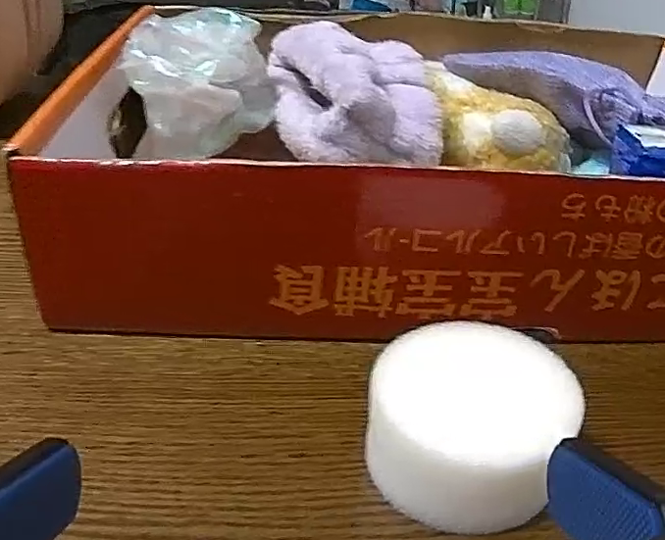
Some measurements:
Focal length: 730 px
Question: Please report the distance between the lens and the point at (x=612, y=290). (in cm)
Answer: 25.1

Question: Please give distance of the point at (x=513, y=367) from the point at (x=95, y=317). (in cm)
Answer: 14.7

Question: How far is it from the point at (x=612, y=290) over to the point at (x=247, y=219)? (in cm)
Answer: 13.1

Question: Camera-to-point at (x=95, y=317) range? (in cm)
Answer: 25.7

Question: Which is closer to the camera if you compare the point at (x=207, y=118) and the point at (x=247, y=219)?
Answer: point at (x=247, y=219)

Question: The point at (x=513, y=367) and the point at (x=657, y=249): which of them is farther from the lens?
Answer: point at (x=657, y=249)

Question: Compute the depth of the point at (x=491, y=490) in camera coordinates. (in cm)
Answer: 18.0

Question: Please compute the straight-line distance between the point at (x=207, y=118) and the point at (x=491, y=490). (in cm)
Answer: 18.2

